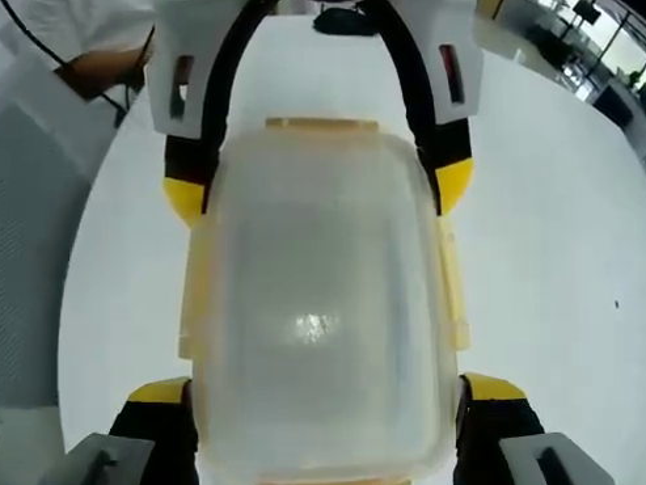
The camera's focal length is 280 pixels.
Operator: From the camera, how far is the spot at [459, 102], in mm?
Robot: 87mm
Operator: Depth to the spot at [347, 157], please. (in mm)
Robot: 173mm
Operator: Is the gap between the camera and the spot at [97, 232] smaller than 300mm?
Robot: Yes
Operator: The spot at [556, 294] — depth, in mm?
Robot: 191mm
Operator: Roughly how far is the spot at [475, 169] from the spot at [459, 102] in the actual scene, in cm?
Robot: 17.8cm
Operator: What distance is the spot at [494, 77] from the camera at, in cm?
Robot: 33.3cm
